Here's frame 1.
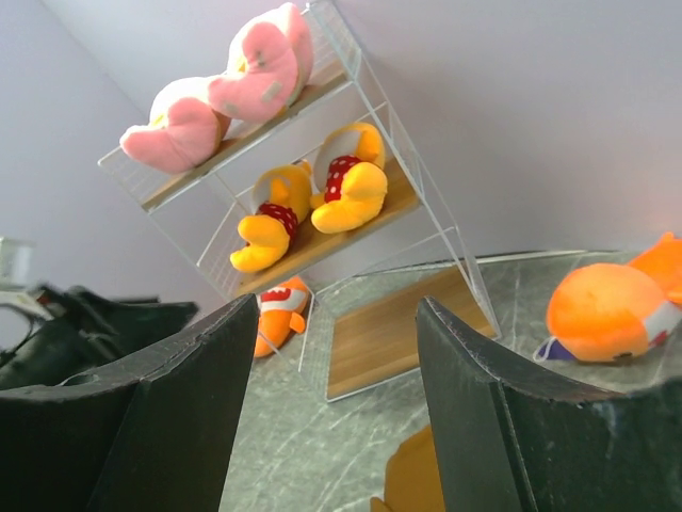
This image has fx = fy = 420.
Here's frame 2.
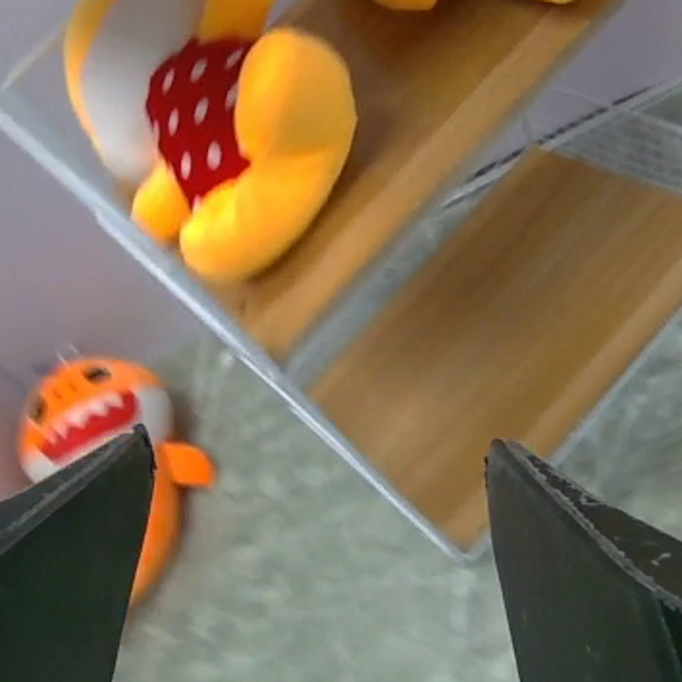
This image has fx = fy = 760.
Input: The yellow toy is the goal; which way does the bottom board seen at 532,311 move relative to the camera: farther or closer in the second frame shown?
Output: closer
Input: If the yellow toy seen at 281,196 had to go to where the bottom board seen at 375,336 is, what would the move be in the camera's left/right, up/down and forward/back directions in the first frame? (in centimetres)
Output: right: 14.1 / down: 22.3 / forward: 14.2
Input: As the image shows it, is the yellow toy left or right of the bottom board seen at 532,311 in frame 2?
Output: left
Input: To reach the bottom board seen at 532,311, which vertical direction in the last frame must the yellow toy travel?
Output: down
